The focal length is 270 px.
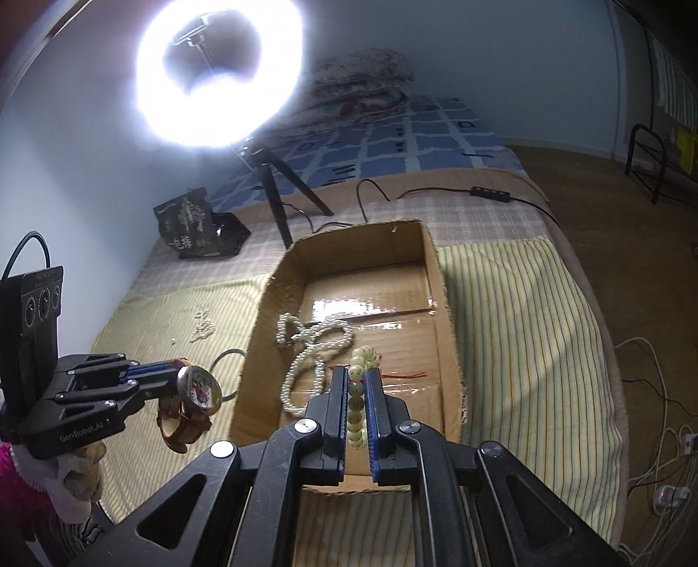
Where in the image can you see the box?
[449,332]

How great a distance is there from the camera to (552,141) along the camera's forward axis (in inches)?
43.01

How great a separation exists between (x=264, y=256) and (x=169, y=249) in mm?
412

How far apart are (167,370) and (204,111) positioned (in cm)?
36.5

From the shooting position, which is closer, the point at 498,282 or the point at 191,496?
the point at 191,496

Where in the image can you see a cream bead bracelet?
[360, 393]

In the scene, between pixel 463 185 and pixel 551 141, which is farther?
pixel 551 141

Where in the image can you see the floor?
(655, 436)

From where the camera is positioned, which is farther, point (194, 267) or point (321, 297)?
point (194, 267)

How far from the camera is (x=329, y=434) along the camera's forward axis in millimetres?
76

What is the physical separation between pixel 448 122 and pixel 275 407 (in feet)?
3.23

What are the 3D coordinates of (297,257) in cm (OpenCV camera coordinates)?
(-6.8, -5.6, 32.7)

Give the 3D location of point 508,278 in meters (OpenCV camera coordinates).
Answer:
(0.179, -0.028, 0.268)

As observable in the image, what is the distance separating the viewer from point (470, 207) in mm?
373

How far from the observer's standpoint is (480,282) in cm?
27.8

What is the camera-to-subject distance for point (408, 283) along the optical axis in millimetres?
303

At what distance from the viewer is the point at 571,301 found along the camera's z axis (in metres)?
0.22

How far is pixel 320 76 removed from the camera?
29.16 inches

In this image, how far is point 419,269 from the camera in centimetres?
31.0

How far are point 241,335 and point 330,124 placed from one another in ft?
3.21
